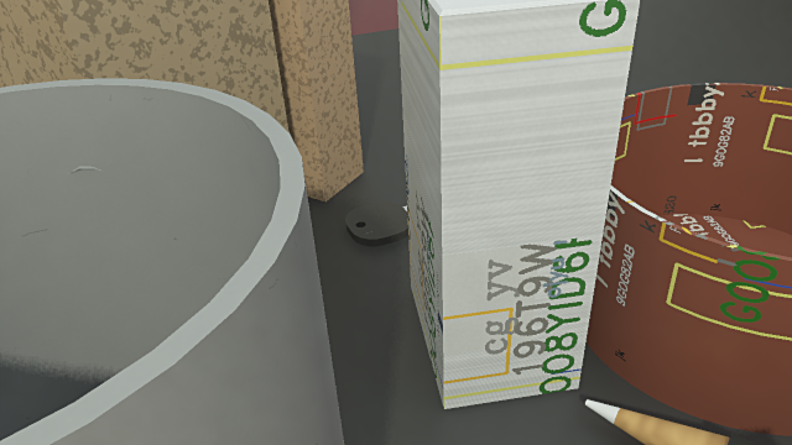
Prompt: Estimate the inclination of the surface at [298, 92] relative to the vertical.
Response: Approximately 0°

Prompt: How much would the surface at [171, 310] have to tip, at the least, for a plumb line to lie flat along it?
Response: Approximately 0°

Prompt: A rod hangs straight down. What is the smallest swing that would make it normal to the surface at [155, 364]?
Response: Approximately 0°

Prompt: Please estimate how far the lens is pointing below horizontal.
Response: Approximately 34°

